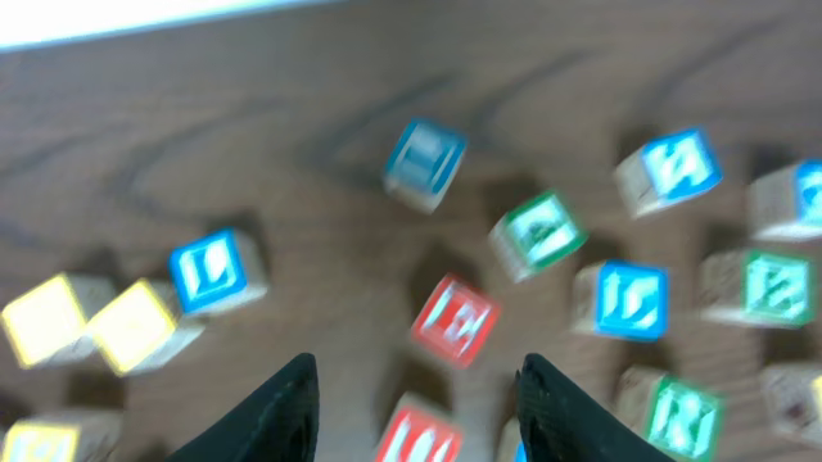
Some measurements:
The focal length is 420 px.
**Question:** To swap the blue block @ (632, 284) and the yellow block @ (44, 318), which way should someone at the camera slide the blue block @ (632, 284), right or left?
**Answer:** left

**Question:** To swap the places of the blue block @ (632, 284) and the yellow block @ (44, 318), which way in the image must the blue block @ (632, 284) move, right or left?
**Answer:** left

